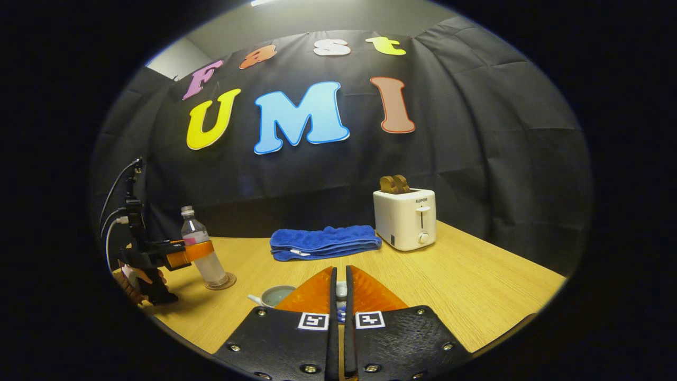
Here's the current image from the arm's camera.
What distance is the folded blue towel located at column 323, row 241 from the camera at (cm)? Maybe 48.5 cm.
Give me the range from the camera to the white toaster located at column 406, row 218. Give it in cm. That's 38.1 cm.
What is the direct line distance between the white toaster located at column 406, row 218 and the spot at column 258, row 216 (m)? Estimated: 0.551 m.
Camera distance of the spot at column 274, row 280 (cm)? 31.4 cm or so.
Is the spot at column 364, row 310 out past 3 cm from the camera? yes
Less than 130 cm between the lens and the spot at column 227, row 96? yes
